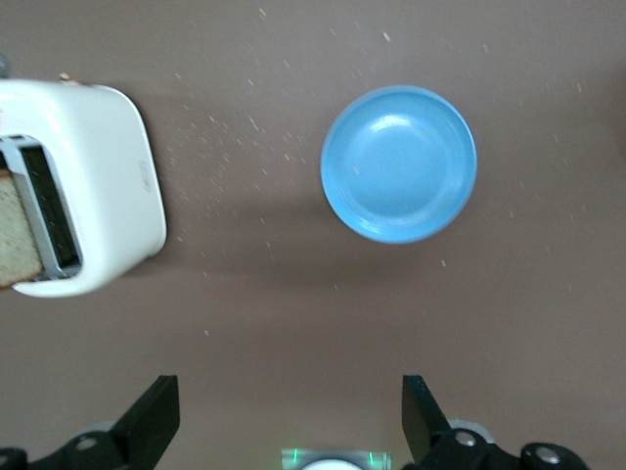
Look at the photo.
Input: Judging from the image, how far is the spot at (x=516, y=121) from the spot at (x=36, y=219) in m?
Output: Around 0.572m.
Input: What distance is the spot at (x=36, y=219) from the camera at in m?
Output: Around 0.387m.
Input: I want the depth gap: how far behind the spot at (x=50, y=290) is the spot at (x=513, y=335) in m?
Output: Around 0.176m.
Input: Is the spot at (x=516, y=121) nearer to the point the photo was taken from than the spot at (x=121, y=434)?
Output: No.
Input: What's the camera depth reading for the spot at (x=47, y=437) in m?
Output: Around 0.688m.
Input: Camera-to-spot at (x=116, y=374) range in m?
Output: Around 0.637m.
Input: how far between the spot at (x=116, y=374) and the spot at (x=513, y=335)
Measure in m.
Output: Around 0.649m.
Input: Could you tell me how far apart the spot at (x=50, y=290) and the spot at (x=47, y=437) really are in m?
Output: Around 0.465m.
